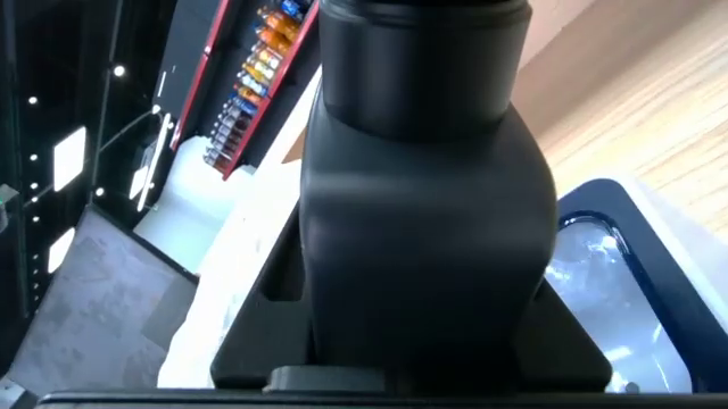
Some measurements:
Operator: How far away from the viewer does the container at [620, 301] sit? [inches] Round it. Format: JSON
Robot: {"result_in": 5}
Operator: how far the container at [620, 301] from the spot at pixel [225, 18]
[inches] Round it. Format: JSON
Robot: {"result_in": 87}
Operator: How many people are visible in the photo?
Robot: None are visible.
Operator: in the picture how much farther away the spot at pixel [689, 177] is than the spot at pixel [686, 308]
[inches] Round it. Format: JSON
Robot: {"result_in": 4}
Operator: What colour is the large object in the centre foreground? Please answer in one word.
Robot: Black
Operator: The spot at pixel [696, 48] is how far from the camera? [inches] Round it. Format: JSON
Robot: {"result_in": 9}
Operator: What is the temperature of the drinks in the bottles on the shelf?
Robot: The photo cannot show that.
